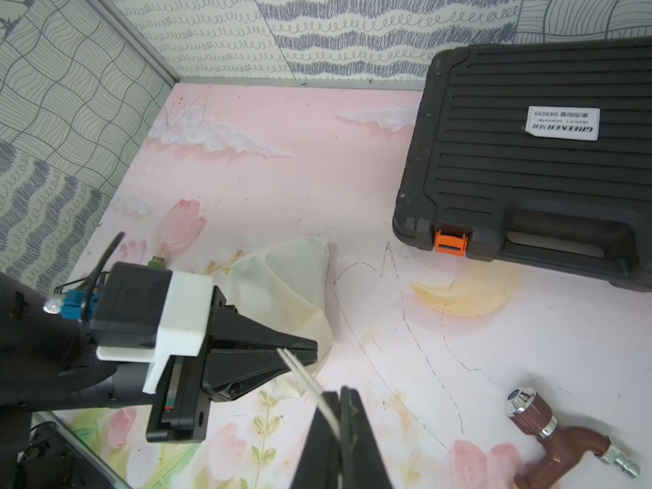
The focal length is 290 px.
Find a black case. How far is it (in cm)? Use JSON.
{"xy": [633, 208], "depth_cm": 28.8}
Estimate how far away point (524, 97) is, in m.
0.364
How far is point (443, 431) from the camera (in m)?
0.341
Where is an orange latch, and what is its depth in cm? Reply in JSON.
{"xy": [449, 244], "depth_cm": 35.6}
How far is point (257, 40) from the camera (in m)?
0.589
